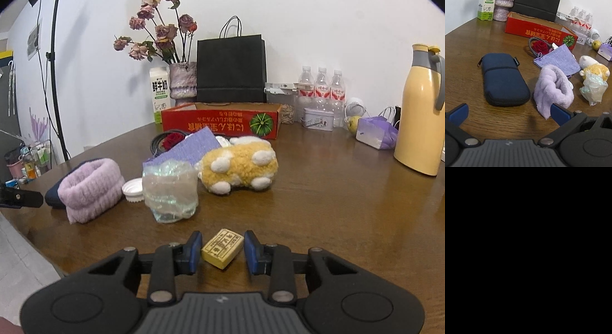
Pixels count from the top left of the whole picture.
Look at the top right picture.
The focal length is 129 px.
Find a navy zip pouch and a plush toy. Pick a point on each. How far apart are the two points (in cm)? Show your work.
Navy zip pouch: at (503, 80), depth ≈ 21.3 cm
Plush toy: at (594, 69), depth ≈ 28.3 cm
Difference across the image ≈ 23.4 cm
Depth difference = 28.3 − 21.3 = 7.0 cm
Total distance = √(difference across the image² + depth difference²) = √(23.4² + 7.0²) = 24.4 cm
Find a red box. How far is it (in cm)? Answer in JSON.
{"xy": [538, 30], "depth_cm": 51.1}
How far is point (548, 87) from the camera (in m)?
0.180
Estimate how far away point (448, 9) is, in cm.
79.0
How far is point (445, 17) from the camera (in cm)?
82.3
